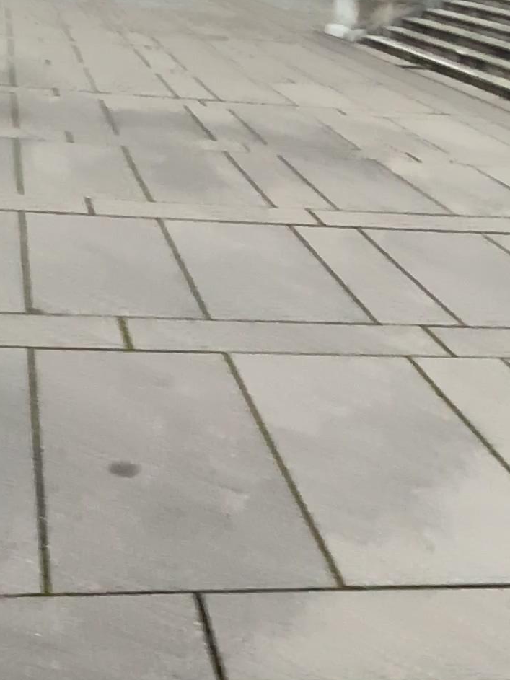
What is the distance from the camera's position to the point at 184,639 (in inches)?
102

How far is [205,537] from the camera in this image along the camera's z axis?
305cm

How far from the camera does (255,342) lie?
452cm

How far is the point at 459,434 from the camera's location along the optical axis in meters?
3.86

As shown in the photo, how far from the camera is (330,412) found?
3936mm

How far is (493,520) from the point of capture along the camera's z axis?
3296mm

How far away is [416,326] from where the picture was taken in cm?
490

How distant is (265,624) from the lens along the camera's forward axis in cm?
269

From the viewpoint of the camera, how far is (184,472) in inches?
134
